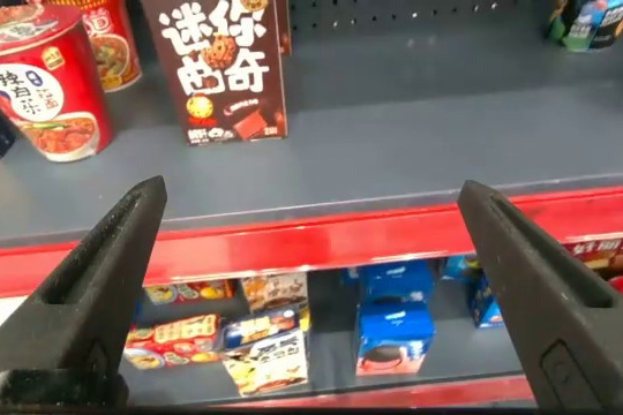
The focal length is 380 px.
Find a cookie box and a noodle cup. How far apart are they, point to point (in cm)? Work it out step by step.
Cookie box: at (218, 68), depth ~ 26.3 cm
Noodle cup: at (29, 78), depth ~ 25.6 cm
Difference across the image ~ 12.9 cm
Depth difference = 26.3 - 25.6 = 0.7 cm
Distance = sqrt(difference across the image**2 + depth difference**2) = sqrt(12.9**2 + 0.7**2) = 12.9 cm
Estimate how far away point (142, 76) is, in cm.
38.8
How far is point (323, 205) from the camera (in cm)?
25.4
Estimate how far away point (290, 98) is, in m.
0.349
